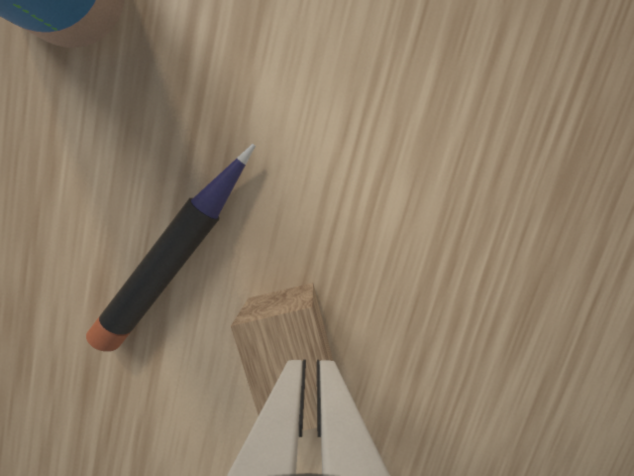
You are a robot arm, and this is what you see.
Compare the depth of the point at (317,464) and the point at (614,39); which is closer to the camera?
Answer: point at (614,39)
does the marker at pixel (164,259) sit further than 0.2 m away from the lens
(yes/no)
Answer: No.
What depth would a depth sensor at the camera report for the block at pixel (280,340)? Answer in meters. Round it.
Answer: 0.13
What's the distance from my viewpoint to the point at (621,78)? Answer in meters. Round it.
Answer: 0.15
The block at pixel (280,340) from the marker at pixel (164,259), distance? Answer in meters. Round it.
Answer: 0.07
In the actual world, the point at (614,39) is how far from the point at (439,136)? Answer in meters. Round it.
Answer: 0.09
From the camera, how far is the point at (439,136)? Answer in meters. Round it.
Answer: 0.15
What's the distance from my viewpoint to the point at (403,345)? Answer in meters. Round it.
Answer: 0.17
